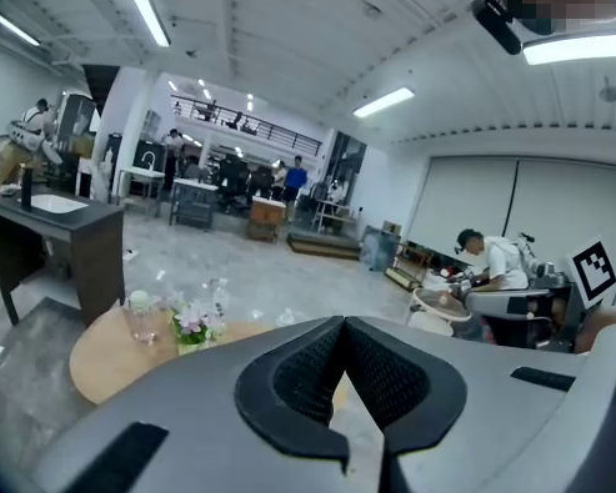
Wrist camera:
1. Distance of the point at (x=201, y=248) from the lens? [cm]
Roughly 249.4 cm
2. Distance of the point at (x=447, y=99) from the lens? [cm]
Roughly 158.2 cm
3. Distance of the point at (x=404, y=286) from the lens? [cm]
Roughly 285.5 cm
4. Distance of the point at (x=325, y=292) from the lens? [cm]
Roughly 226.4 cm
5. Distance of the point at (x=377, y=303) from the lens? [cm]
Roughly 223.8 cm
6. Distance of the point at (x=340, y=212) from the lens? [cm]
Roughly 478.8 cm
